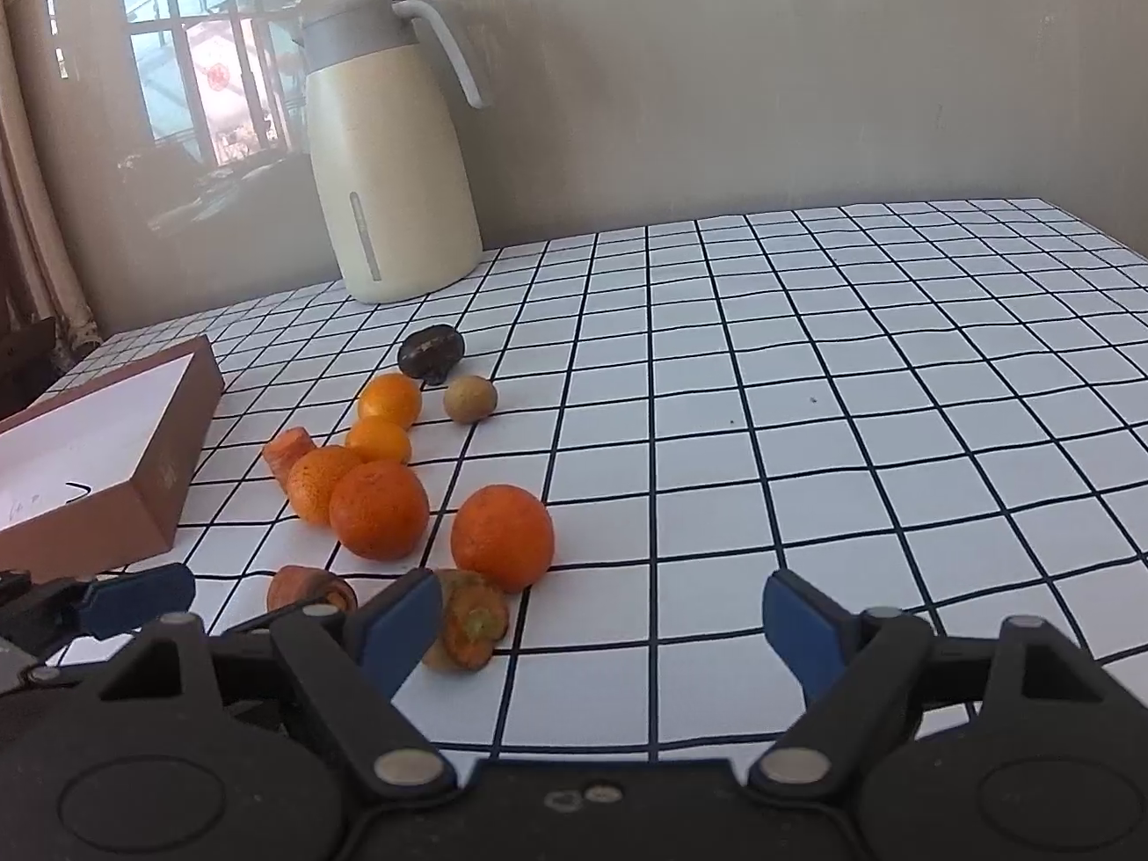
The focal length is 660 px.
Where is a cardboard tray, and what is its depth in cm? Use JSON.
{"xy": [125, 433], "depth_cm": 40.5}
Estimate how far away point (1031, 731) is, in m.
0.06
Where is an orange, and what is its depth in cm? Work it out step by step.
Pixel: (500, 536)
Edge pixels: (458, 512), (552, 559)
Apparent size = √((552 - 458)² + (559 - 512)²) = 105 px
Physical size ≈ 3.7 cm
Distance = focal length × physical size / apparent size = 660 × 3.7 / 105 = 23.3 cm
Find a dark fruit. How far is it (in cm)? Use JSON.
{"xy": [427, 357], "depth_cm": 37.5}
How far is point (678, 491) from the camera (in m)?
0.27
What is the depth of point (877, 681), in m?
0.07
